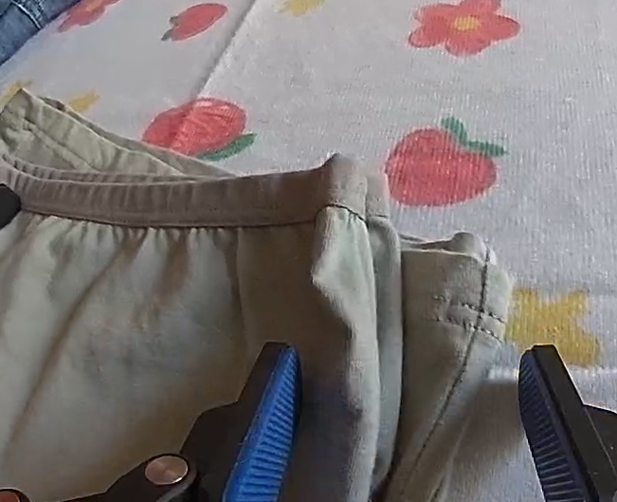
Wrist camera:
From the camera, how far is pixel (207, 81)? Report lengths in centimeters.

about 23.3 centimeters

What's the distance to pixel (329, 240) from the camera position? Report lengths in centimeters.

about 13.4 centimeters

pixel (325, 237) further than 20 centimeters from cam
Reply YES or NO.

NO

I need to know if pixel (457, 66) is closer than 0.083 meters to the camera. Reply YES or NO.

NO

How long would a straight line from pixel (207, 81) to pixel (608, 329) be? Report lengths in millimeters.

about 179 millimeters

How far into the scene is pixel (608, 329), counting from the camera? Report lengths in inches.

about 4.9 inches

